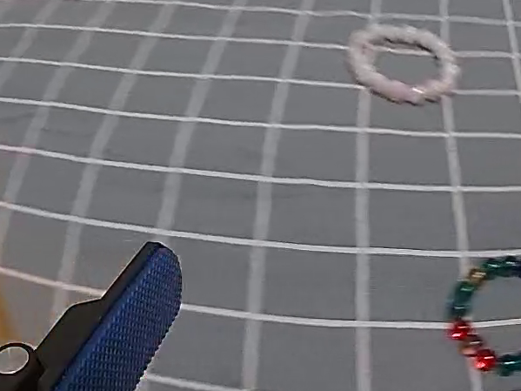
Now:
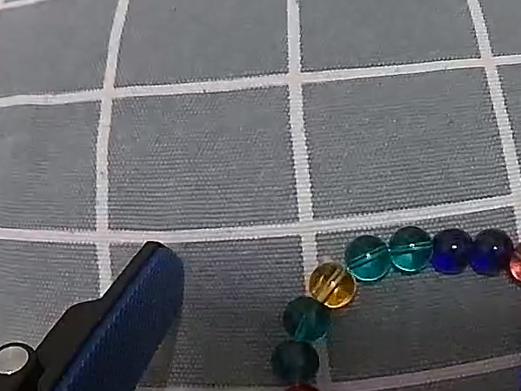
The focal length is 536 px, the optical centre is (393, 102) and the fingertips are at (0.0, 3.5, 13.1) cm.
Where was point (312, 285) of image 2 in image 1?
[469, 276]
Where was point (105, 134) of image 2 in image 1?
[363, 206]
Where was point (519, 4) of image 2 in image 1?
out of view
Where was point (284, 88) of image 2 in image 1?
[450, 192]
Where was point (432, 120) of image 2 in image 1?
[518, 212]
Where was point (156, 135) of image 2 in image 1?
[389, 208]
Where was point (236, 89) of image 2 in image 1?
[426, 190]
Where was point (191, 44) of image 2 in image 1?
[403, 166]
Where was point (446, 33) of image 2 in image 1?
out of view
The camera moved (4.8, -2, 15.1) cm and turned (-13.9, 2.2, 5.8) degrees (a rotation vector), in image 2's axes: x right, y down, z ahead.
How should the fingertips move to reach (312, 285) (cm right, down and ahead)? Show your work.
Match in image 1: (469, 276)
Lens distortion: small
With the camera's turn undone = (469, 276) rotated by (13.9, -2.2, -5.8) degrees = (455, 133)
Disparity in y = 133 − 285 = -152 px
Pixels from centre = 133 − 102 = 31 px
Depth = (focal length × move down − pixels from centre × move ahead) / disparity = (536 × (-2) − 31 × 15.1) / (-152) = (-1072 − 468.1) / (-152) = -1540.1 / (-152) = 10.1 cm
Right of the camera ≈ -1.6 cm
Down from the camera ≈ 3.6 cm
Offset = (right, down, depth) − fingertips = (-1.6, 3.6, 10.1) − (0.0, 3.5, 13.1) = (-1.6, 0.1, -3.0) cm
Between the fingers? maybe
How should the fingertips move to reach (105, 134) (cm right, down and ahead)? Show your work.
Match in image 1: (363, 206)
Lens distortion: too large to triangulate
Estimated depth ≈ 12.0 cm
Right of the camera ≈ -7.2 cm
Down from the camera ≈ 0.8 cm
Offset = (right, down, depth) − fingertips = (-7.2, 0.8, 12.0) − (0.0, 3.5, 13.1) = (-7.2, -2.7, -1.1) cm
Between the fingers? no
